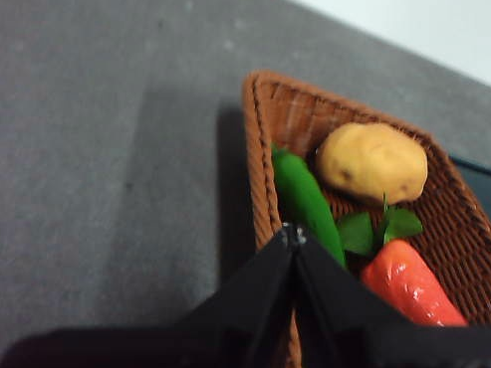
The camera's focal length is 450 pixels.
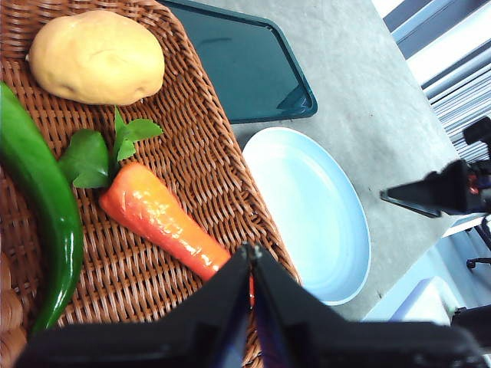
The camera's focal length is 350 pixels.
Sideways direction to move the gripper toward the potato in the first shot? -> Right.
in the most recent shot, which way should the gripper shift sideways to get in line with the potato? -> Left.
